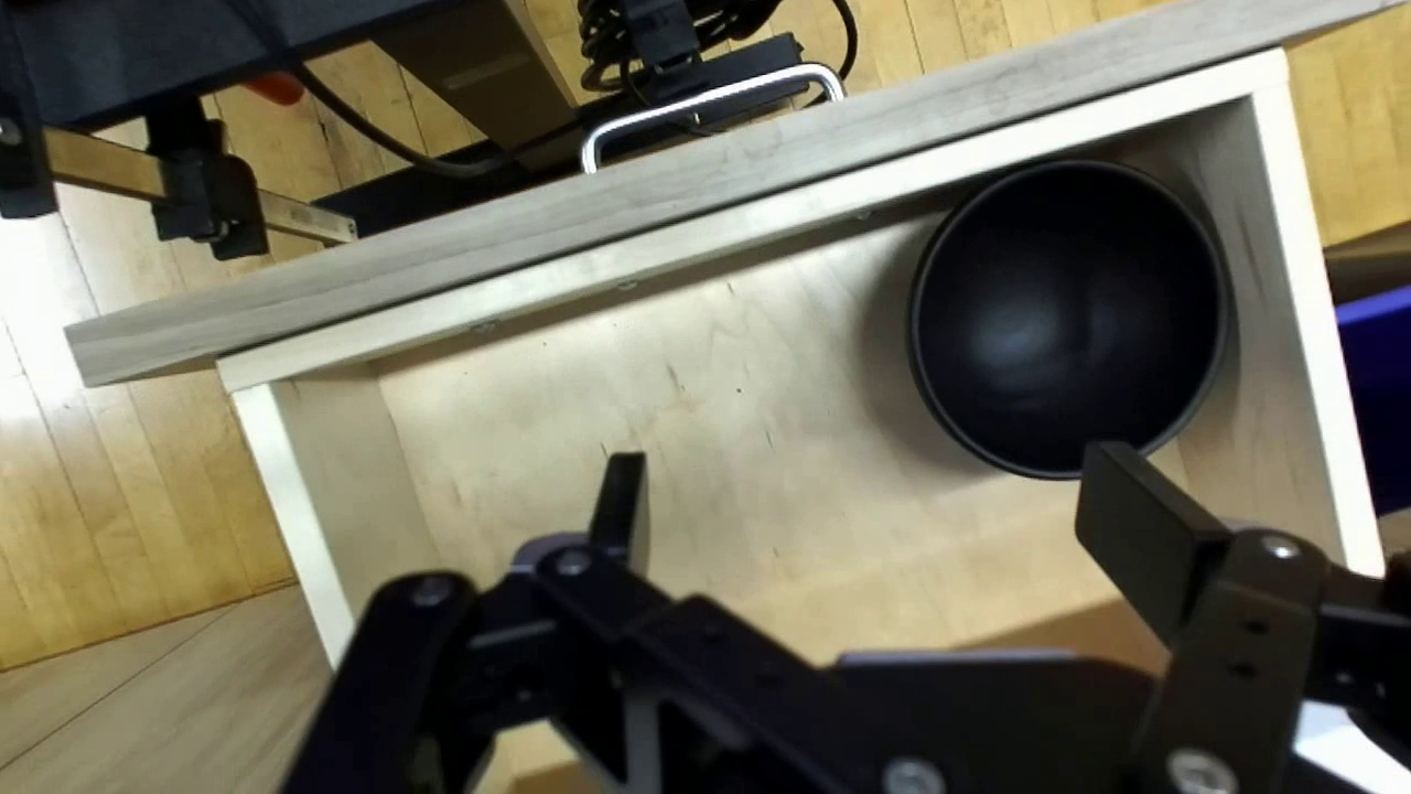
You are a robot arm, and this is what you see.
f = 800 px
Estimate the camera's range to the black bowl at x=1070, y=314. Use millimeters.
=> Approx. 346 mm.
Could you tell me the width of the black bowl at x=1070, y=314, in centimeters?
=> Approx. 11.9 cm.
